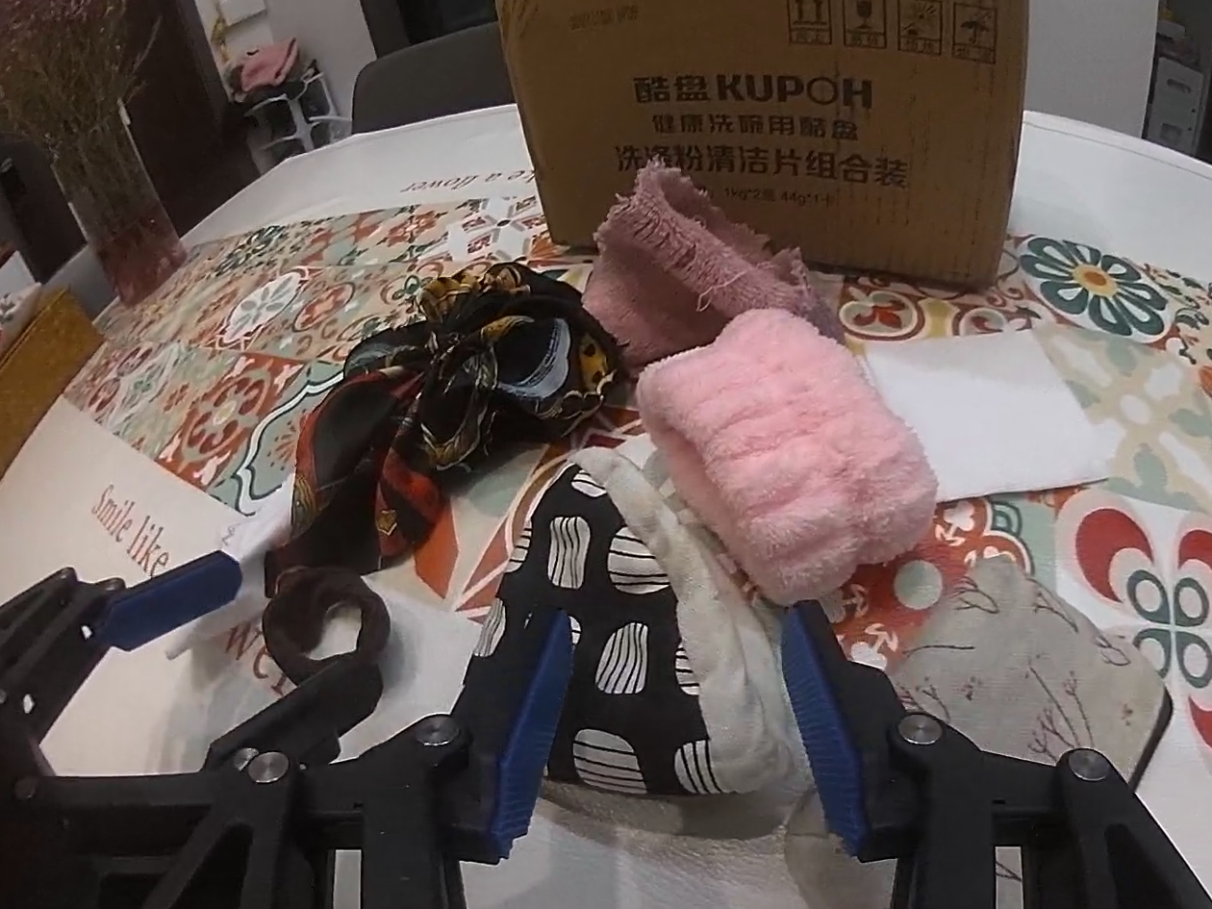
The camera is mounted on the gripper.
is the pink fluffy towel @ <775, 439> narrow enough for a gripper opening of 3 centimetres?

Nope

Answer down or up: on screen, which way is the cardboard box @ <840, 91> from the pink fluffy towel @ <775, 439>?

Up

